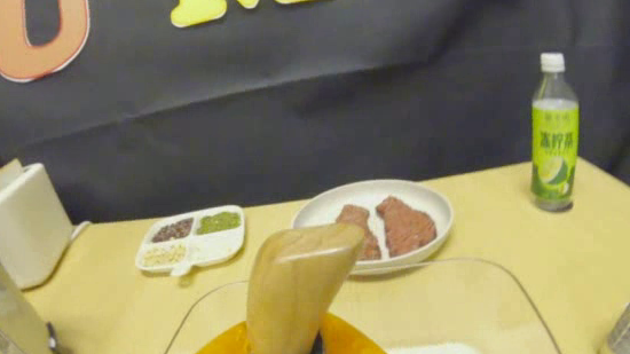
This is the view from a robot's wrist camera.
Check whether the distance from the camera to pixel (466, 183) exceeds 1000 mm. no
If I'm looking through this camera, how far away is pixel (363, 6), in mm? It's about 615 mm away.
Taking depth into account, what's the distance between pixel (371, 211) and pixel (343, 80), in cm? Close to 30.7 cm.
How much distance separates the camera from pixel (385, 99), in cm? Estimated at 67.8 cm.
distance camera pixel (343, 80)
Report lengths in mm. I'd estimate 662 mm.
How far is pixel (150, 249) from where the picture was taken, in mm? Pixel (150, 249) sits about 473 mm away.
